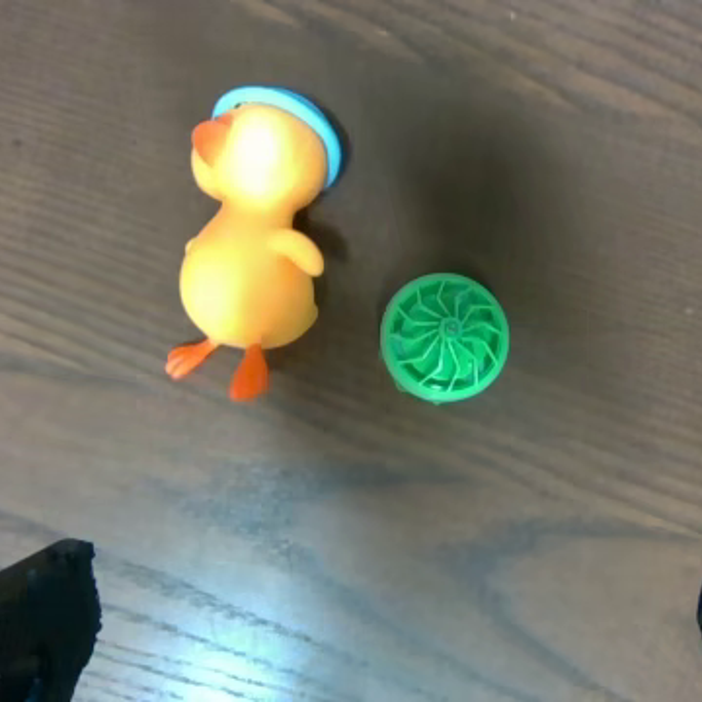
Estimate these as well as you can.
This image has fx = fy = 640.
Operator: If the wrist camera rolled 180 degrees about its lens axis, on which side of the duck @ (266, 153) would the green toy @ (445, 322) appear, left or right?
Robot: Left.
Operator: A person stands across from the camera looking straight at it. To that person, is the green toy @ (445, 322) on the right or left side of the duck @ (266, 153)?
Robot: Left.
